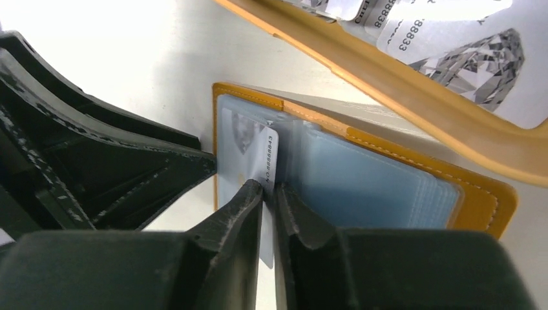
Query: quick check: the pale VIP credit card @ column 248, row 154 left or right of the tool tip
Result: left
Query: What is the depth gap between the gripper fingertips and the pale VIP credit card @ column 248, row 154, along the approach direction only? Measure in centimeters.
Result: 1.8
